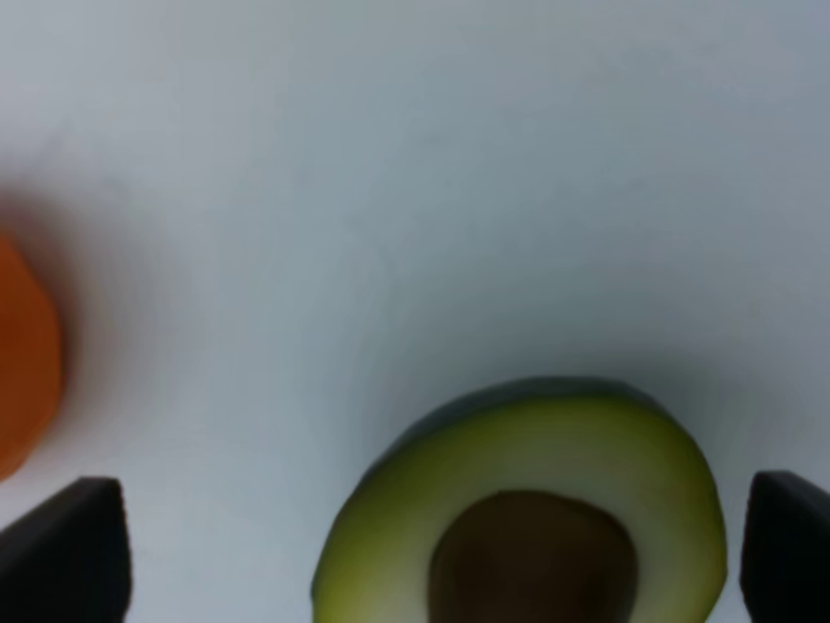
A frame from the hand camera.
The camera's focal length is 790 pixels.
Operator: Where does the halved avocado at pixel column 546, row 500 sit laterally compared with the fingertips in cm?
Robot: right by 2.1 centimeters
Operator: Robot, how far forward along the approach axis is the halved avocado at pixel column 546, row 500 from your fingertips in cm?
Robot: 1.7 centimeters
